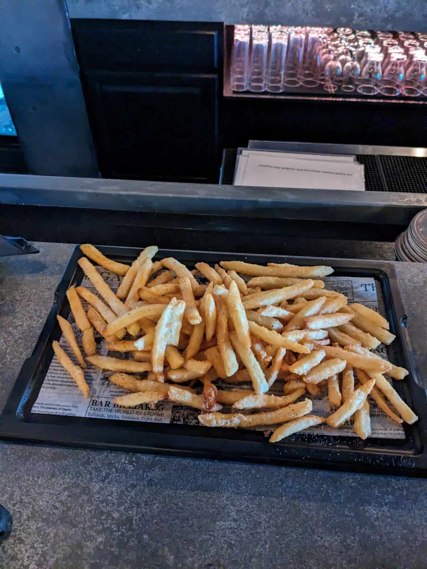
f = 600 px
In the real world, how long is the pile of french fries? No need to be exact. -> 325 mm
What length does the seasoned french fry at (257, 417) have? No need to be exact. -> 95 mm
Who is nearer to the camera, the stack of paper menu or the pile of french fries? -> the pile of french fries
